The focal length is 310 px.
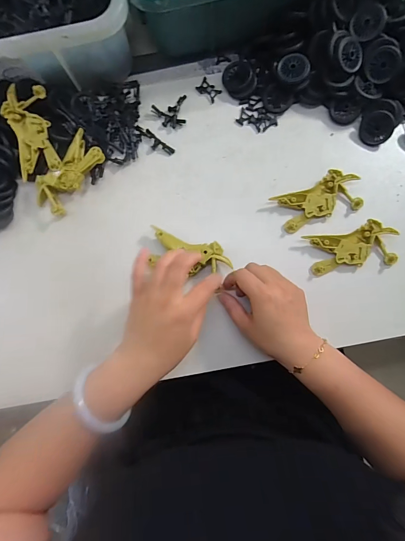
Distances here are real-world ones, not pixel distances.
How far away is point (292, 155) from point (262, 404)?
0.317 meters

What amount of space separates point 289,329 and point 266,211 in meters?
0.152

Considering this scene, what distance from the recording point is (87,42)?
34.0 cm

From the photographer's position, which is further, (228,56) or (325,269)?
(228,56)

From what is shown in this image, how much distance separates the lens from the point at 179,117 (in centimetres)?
40.2

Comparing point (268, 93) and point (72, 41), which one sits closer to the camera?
point (72, 41)

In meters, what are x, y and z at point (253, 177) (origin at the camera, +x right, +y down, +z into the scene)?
(0.065, -0.117, 0.394)

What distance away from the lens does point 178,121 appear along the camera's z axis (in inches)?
15.85

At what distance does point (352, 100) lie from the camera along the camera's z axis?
0.381 meters

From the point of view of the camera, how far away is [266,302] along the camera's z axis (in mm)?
314

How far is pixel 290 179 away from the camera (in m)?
0.387

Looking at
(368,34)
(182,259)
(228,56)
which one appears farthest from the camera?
(228,56)

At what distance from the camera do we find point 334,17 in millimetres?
356

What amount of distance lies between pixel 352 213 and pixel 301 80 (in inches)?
6.78

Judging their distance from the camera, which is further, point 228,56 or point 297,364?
point 228,56

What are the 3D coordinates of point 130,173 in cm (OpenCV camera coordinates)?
(-9.3, -12.5, 40.1)

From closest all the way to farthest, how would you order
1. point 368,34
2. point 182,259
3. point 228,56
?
point 182,259 → point 368,34 → point 228,56

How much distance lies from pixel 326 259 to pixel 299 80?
8.60 inches

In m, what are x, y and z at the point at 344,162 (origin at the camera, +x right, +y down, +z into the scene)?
(0.179, -0.135, 0.391)

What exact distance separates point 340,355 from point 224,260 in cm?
16.1

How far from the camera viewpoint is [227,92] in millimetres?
406

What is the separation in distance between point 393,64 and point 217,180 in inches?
9.24

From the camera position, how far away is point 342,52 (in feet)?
1.169
